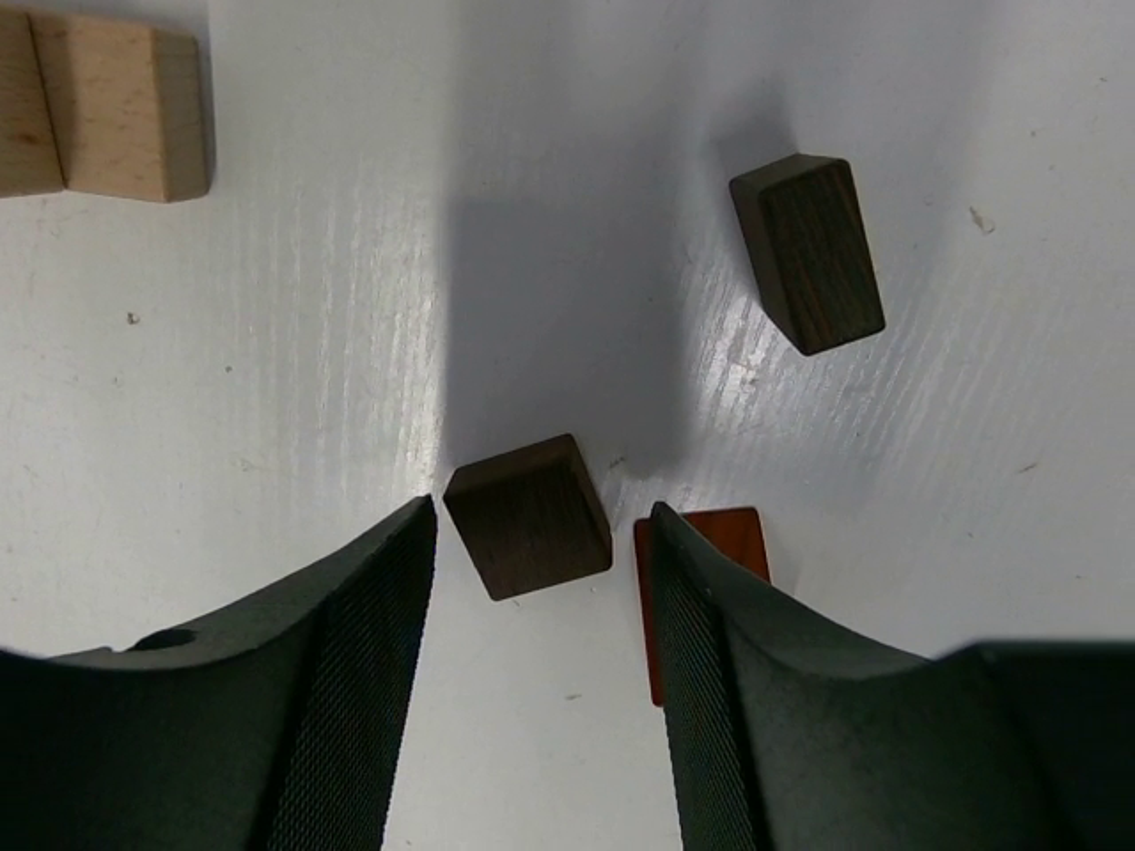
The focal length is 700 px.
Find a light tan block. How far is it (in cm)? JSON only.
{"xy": [29, 160], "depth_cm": 11.8}
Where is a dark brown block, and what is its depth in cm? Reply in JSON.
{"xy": [525, 509], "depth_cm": 14.9}
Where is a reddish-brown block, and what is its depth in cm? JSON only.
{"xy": [731, 530], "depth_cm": 16.3}
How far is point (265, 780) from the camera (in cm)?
7.0
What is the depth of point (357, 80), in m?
0.131
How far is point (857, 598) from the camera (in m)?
0.171
